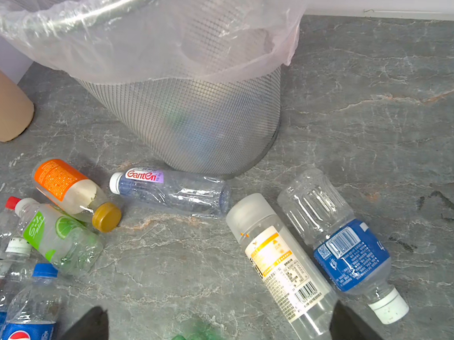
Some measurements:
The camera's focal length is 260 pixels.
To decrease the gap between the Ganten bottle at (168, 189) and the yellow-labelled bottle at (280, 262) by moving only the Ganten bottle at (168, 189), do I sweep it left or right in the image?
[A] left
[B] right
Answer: B
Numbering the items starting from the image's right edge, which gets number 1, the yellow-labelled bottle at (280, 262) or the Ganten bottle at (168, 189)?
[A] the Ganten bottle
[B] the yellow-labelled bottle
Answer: B
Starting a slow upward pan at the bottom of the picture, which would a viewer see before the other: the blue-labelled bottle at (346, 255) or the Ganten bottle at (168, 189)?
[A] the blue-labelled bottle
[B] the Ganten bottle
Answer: A
